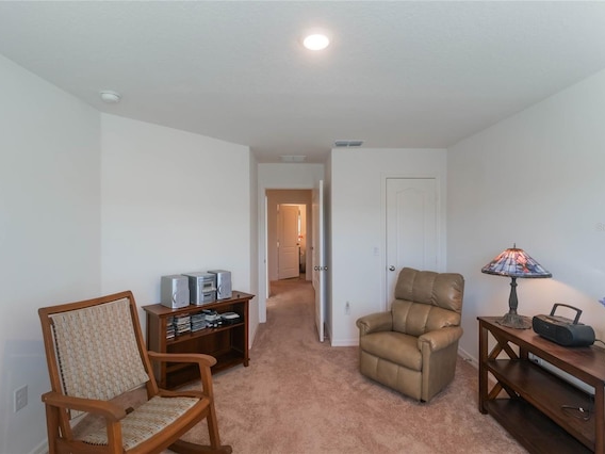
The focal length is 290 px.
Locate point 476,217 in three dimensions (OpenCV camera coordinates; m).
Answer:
(1.76, -0.09, 3.04)

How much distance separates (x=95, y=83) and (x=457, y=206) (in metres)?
3.52

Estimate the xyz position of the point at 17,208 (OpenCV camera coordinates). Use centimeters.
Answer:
(-167, -11, 166)

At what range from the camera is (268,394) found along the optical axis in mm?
2455

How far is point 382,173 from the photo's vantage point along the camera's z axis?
3590mm

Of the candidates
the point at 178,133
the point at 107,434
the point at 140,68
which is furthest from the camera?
the point at 178,133

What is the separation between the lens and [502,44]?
1.50m

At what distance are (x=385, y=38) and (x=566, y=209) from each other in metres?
1.74

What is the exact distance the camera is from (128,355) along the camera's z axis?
1.86 m

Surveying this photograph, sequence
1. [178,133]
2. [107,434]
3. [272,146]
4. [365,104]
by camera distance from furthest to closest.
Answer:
[272,146] → [178,133] → [365,104] → [107,434]

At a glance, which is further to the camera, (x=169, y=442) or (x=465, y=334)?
(x=465, y=334)

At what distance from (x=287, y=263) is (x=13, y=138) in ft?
21.6

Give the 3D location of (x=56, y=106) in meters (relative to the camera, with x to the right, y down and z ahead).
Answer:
(-1.67, -0.82, 1.94)

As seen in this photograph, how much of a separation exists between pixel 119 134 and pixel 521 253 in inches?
130

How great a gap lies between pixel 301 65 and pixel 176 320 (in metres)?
2.28

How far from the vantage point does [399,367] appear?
7.98 feet

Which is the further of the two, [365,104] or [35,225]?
[365,104]

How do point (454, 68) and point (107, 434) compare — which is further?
point (454, 68)

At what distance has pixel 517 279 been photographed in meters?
2.53

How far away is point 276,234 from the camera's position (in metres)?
7.40

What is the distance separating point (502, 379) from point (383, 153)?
2.49 metres

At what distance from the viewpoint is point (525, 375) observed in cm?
208

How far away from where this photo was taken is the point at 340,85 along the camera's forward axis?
1.93 metres
